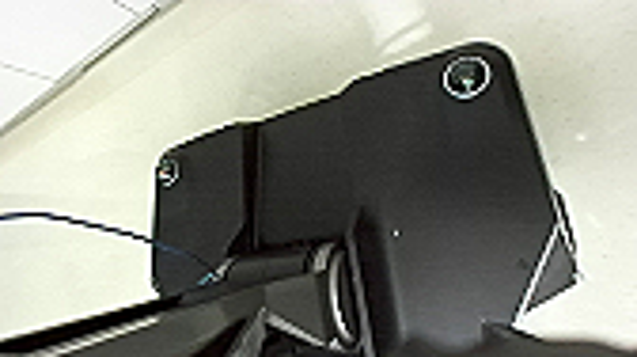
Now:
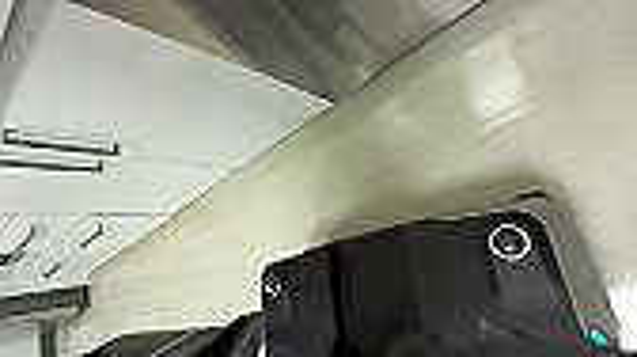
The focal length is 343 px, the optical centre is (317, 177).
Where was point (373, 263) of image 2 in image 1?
[298, 139]
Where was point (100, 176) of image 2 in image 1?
out of view
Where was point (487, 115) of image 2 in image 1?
[437, 3]
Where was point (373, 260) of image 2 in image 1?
[298, 135]
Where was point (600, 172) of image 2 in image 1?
[547, 61]
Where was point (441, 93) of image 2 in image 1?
out of view
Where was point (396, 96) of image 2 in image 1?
out of view
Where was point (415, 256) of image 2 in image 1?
[351, 112]
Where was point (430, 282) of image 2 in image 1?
[367, 139]
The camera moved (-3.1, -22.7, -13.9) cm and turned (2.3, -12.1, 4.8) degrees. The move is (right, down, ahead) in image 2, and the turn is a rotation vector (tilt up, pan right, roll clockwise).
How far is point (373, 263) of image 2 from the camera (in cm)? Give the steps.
In image 1: (298, 139)
Lens distortion: small
With the camera's turn undone = (298, 139) rotated by (-2.3, 12.1, -4.8) degrees = (368, 151)
Shift in y = 151 - 263 = -112 px
Pixels from centre = 151 - 177 = -26 px
Depth = (focal length * move down - pixels from centre * move ahead) / shift = (343 * (-22.7) - (-26) * (-13.9)) / (-112) = (-7786.1 - 361.4) / (-112) = -8147.5 / (-112) = 72.7 cm
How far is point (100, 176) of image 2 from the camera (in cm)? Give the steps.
In image 1: out of view, so can't triangulate
Depth ≈ 103.9 cm
